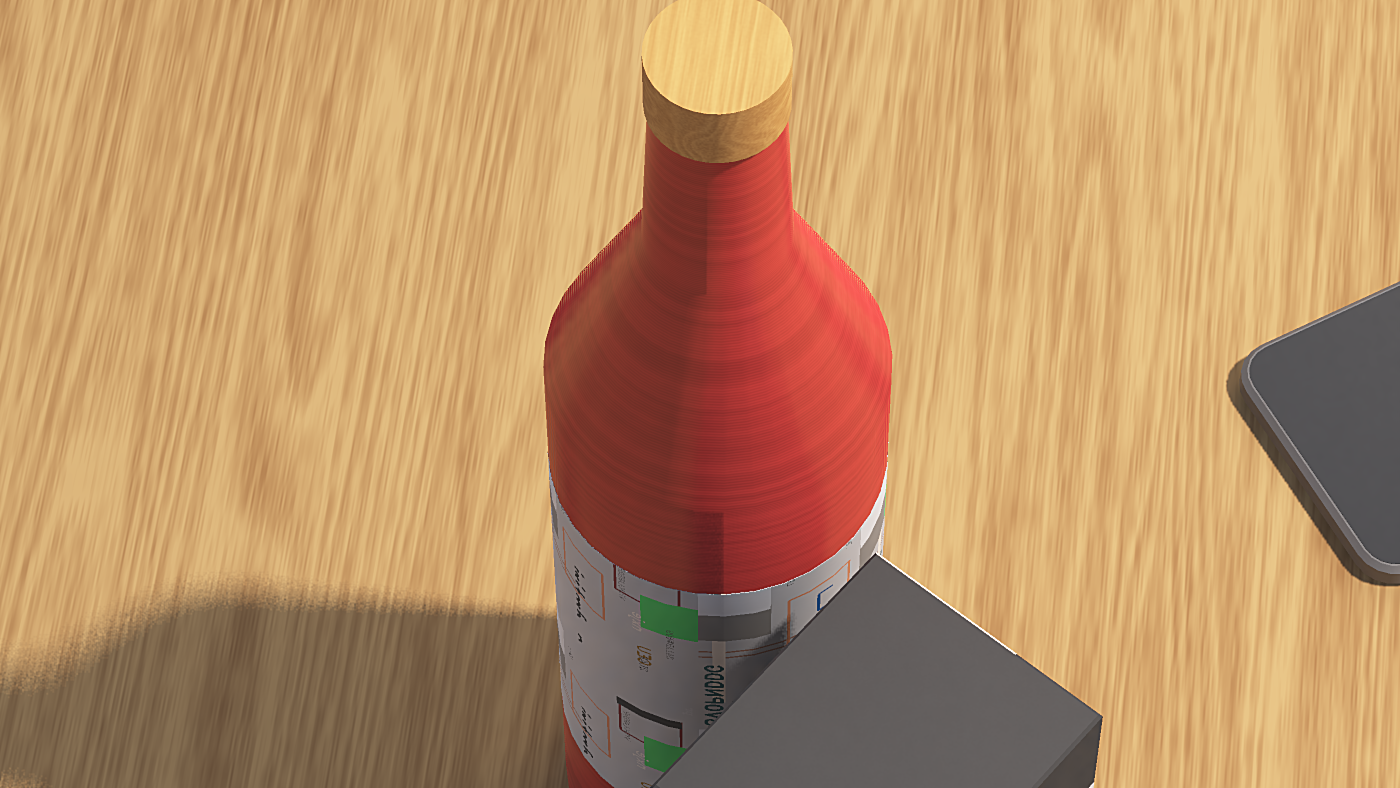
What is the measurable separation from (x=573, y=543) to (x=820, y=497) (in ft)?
0.22

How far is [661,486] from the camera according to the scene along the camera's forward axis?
1.09 m

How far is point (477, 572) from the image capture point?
50.92 inches

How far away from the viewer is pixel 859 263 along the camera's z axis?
4.404 feet

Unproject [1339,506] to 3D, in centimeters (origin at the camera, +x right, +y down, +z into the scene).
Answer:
(16.2, 2.9, 129.3)

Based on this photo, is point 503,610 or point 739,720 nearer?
point 739,720

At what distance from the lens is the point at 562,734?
126.9cm

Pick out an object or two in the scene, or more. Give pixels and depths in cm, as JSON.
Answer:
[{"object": "bottle", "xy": [705, 411], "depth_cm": 107.2}]

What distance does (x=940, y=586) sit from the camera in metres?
1.29

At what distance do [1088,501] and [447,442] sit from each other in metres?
0.17

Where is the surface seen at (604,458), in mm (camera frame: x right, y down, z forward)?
(-20, 14, 1090)

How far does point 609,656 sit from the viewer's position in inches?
45.69

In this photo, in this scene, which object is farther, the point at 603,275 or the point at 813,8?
the point at 813,8

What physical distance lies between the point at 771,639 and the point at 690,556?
0.04 meters

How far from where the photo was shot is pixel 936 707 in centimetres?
108.7

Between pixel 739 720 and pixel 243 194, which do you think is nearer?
pixel 739 720

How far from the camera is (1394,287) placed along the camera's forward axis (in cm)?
132.8

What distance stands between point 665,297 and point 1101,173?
32.1cm
